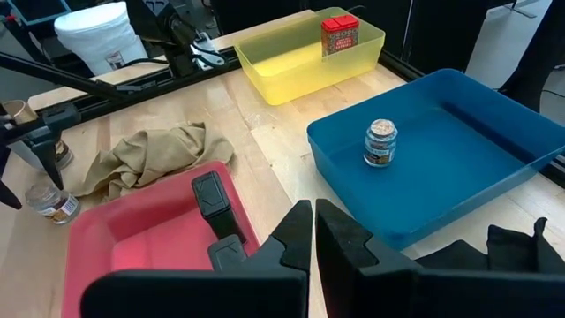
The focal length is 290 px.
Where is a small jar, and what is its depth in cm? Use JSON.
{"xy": [381, 133], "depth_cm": 35.8}
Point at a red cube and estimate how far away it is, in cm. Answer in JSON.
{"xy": [340, 26], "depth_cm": 52.7}
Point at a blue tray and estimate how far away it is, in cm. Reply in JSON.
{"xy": [478, 142], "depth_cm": 40.5}
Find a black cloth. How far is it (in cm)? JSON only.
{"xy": [523, 253], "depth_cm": 25.4}
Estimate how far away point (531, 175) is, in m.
0.34
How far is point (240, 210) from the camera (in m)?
0.32
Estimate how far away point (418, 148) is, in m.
0.41
